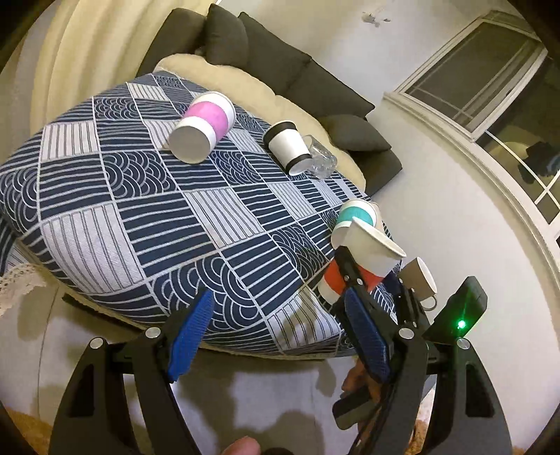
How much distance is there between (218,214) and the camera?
22.0cm

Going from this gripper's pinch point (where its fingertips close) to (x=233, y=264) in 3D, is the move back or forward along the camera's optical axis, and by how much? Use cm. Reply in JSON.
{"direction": "forward", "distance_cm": 6.3}

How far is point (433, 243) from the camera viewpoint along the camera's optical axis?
742 mm

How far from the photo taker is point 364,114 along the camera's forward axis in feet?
3.970

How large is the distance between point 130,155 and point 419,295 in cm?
56.1

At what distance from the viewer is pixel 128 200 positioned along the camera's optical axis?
155mm

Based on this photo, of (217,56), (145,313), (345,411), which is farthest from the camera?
(217,56)

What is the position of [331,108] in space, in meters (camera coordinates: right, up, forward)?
(0.315, 0.784, 1.156)

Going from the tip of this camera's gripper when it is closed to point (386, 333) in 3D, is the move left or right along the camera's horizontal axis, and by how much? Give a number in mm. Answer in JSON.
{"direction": "right", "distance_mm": 44}

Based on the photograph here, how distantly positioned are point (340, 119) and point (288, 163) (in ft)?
3.015

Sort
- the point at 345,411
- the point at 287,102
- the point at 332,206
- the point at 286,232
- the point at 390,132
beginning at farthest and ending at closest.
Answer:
1. the point at 390,132
2. the point at 287,102
3. the point at 332,206
4. the point at 286,232
5. the point at 345,411

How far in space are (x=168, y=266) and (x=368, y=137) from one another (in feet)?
3.706

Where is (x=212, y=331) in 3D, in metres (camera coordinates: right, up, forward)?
(-0.060, -0.085, 0.170)

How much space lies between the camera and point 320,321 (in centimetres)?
22.0

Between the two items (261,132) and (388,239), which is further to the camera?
(261,132)

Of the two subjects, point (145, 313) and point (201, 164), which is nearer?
point (145, 313)

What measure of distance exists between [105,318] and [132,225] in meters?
0.411

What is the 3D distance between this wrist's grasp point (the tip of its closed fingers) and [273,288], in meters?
0.079

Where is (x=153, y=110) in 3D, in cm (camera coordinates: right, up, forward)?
(-19.8, 19.2, 25.1)

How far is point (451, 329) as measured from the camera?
99 millimetres

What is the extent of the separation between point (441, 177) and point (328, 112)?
2.563 ft

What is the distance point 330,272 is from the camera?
0.757 feet

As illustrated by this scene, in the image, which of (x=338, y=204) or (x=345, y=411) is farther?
(x=338, y=204)

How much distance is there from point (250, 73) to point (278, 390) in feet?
4.746

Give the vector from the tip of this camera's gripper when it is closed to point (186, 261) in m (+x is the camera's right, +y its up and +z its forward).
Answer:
(-0.077, 0.013, 0.033)

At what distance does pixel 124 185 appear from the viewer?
160 mm

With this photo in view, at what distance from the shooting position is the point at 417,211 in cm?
85.4
